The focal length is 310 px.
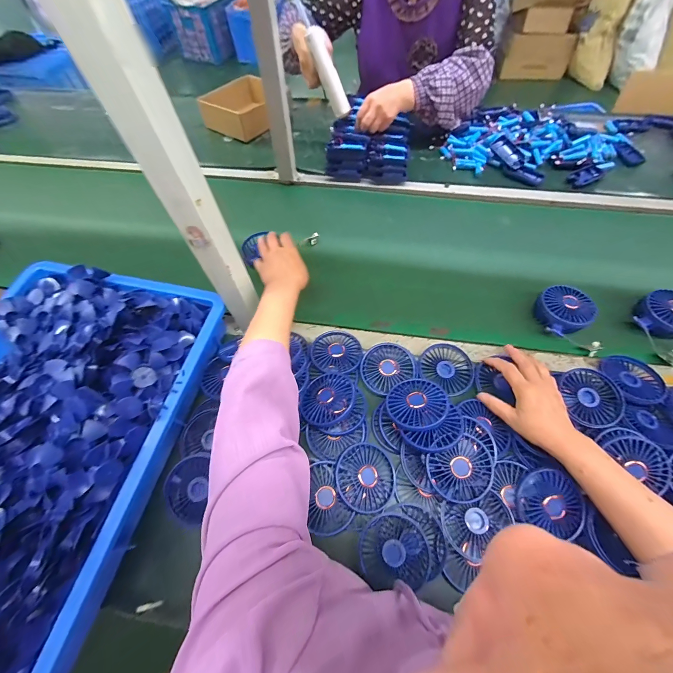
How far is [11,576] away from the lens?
1.089ft

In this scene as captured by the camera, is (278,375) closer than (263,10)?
Yes

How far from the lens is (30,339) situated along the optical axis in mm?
467

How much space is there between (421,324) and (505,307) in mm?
171

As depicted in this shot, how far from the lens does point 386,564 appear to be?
384mm

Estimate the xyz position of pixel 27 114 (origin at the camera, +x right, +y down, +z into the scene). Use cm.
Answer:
(-98.3, -70.8, 98.0)

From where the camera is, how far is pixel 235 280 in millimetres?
433

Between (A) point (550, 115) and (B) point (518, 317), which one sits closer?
(B) point (518, 317)

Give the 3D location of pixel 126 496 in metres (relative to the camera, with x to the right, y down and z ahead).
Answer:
(-0.258, 0.197, 0.379)

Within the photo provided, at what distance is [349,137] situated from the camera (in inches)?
28.57

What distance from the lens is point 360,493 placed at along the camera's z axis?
0.418 m

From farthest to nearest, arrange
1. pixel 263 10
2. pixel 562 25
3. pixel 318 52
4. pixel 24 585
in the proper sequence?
pixel 562 25, pixel 318 52, pixel 263 10, pixel 24 585

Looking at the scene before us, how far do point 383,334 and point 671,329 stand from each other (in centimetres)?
46.4

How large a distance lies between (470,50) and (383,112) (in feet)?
0.744

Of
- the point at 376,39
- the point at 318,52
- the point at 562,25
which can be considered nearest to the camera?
the point at 318,52

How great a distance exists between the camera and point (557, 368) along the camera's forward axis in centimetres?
51.7

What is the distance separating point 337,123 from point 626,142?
2.393 ft

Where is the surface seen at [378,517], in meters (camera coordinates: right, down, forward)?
(0.057, 0.247, 0.420)

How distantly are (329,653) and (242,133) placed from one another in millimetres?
996

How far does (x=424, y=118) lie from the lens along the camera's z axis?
0.754 m

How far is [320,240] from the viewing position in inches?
26.33

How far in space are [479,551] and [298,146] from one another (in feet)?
3.096

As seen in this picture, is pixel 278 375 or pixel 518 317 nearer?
pixel 278 375
